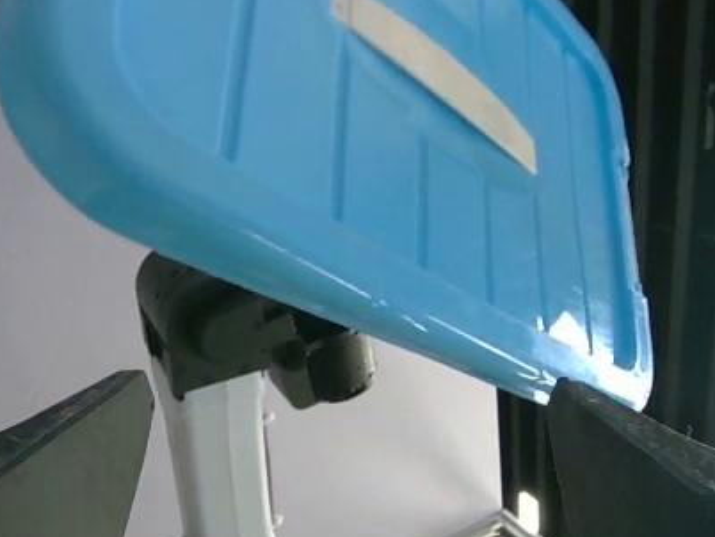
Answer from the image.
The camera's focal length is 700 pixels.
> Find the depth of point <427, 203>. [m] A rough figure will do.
0.26 meters.
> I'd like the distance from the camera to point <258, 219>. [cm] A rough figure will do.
20 centimeters.
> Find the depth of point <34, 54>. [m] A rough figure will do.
0.17 meters.
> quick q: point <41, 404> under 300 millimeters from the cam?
No.
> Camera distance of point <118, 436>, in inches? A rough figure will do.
5 inches.
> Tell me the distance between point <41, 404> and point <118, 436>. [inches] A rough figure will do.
27 inches.
